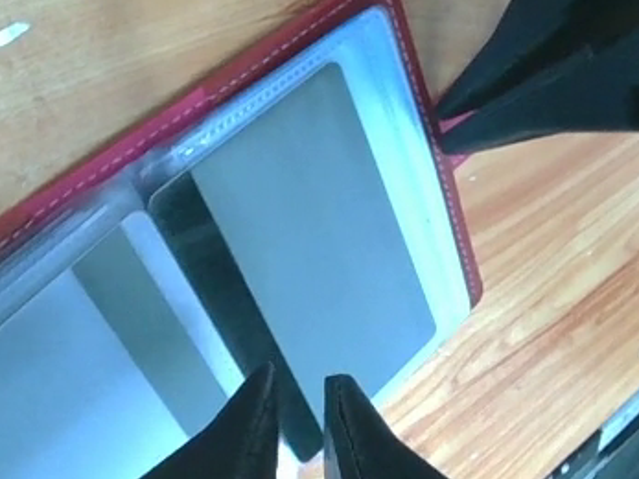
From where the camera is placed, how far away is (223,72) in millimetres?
168

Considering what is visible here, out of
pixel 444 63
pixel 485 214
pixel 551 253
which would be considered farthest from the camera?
pixel 551 253

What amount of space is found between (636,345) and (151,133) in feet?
0.81

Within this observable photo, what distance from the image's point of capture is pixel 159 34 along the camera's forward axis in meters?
0.16

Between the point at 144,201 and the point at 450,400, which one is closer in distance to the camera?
the point at 144,201

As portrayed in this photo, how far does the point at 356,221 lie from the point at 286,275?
0.02m

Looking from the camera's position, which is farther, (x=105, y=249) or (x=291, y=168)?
(x=291, y=168)

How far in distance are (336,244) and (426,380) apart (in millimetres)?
75

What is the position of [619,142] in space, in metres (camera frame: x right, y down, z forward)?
(0.106, -0.034, 0.284)

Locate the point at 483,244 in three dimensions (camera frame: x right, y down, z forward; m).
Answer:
(0.050, 0.002, 0.245)

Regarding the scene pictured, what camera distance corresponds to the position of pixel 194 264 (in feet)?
0.53

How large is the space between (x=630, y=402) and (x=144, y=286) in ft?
0.85

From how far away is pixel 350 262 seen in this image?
19.1 cm

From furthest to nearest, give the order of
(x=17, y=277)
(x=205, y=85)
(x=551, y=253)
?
(x=551, y=253) > (x=205, y=85) > (x=17, y=277)

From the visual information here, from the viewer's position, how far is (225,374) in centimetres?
17.1

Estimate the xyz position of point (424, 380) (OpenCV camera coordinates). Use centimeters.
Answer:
(3.2, 4.3, 24.1)

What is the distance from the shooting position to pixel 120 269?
150 millimetres

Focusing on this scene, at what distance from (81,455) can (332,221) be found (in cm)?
7.5

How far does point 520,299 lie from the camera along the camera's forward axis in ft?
0.87

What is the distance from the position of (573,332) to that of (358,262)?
0.446 feet

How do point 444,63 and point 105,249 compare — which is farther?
point 444,63

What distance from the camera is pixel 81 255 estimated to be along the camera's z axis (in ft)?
0.47

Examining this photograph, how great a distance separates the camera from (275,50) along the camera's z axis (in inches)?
6.88
